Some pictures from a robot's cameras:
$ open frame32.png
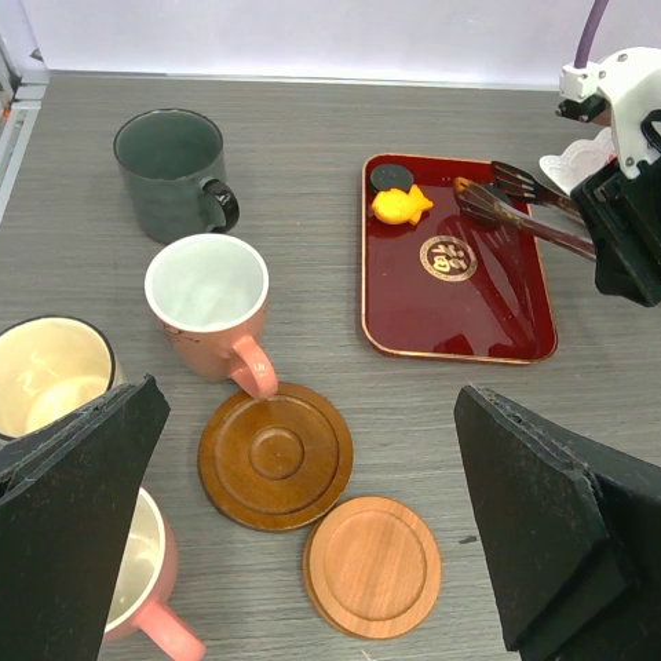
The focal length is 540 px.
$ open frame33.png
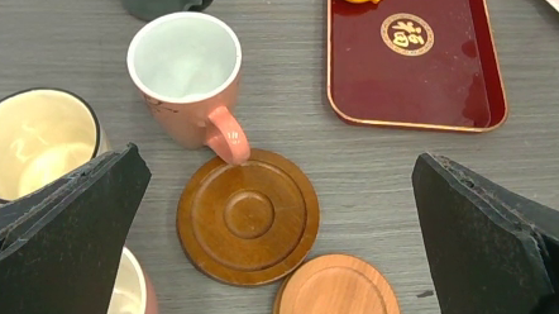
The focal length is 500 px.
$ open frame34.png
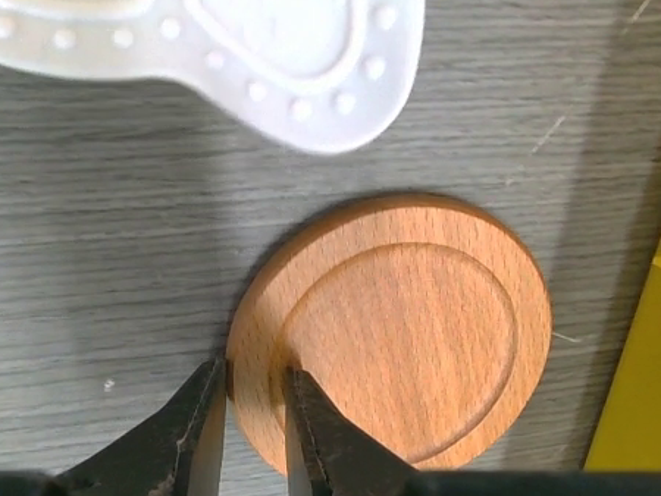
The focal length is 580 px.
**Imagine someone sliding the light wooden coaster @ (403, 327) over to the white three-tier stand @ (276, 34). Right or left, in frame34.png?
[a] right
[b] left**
[b]

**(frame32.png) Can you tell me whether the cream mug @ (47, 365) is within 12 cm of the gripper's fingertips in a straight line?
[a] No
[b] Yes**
[a]

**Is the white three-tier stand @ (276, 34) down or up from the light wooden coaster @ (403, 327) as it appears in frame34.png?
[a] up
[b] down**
[a]

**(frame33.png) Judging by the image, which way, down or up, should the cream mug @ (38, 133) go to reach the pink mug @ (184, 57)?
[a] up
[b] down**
[a]

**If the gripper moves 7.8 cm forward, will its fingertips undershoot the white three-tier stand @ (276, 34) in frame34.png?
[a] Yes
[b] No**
[b]

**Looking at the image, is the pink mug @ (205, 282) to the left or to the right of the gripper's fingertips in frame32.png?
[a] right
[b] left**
[b]

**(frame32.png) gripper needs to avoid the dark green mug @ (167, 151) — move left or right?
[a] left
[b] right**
[b]

